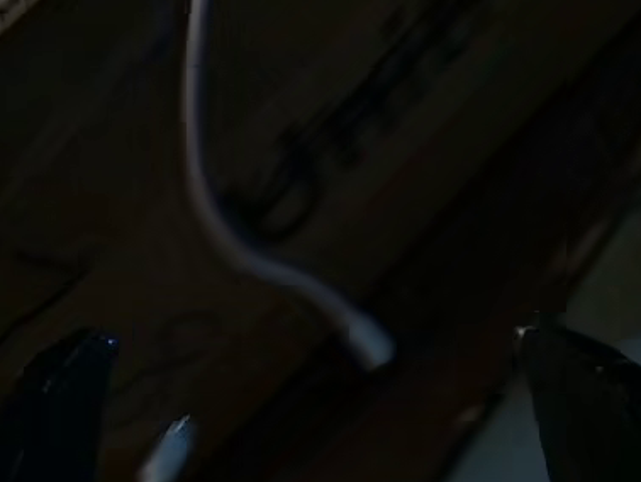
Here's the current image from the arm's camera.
The depth of the surface at x=394, y=121 is 9 in.
Seen from the camera, the surface at x=155, y=112 lies at a depth of 6 in.
Comparing the surface at x=51, y=279 and the surface at x=395, y=326, the more distant object is the surface at x=395, y=326.
The z-distance from the camera to the surface at x=624, y=360 is 4 in.
The direct distance between the surface at x=395, y=326 and the surface at x=387, y=4 works out to 5 in.
From where the picture was taken, the surface at x=285, y=95 is about 7 in away.
The surface at x=387, y=4 lies at roughly 7 in from the camera.
